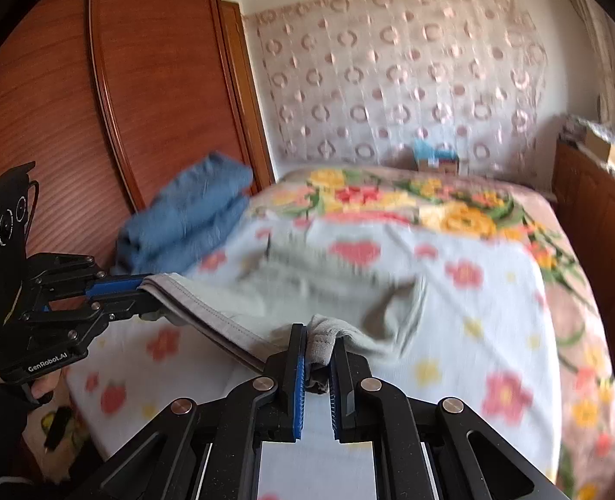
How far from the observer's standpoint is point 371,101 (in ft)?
5.967

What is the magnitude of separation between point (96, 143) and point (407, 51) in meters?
1.926

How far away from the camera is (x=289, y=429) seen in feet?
0.207

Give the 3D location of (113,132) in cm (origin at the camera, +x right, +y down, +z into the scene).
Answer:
(-64.8, -40.9, 69.3)

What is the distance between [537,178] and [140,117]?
241.2 centimetres

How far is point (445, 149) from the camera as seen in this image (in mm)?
1765

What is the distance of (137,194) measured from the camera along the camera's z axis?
82.6cm

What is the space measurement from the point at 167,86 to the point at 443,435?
1.225 metres

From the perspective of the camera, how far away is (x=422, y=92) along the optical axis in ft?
5.316

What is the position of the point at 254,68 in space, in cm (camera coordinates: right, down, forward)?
(-46.7, -161.5, 201.1)

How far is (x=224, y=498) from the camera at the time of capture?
0.037 meters

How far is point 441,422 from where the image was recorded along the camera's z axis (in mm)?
59

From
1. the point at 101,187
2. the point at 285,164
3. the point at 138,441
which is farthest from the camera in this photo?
the point at 285,164

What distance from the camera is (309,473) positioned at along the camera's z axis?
0.170 m

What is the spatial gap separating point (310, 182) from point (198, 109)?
2.158ft

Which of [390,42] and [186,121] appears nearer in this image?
[186,121]

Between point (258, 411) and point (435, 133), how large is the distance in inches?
84.17

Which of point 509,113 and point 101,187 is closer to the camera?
point 101,187

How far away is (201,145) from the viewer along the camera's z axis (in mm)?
1083

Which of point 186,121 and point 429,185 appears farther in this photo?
point 429,185

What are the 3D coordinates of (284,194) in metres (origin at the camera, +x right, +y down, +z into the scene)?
(-0.106, -0.261, 1.275)

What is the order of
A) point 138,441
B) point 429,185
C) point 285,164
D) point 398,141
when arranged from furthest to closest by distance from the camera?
1. point 285,164
2. point 398,141
3. point 429,185
4. point 138,441

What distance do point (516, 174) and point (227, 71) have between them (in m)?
2.003
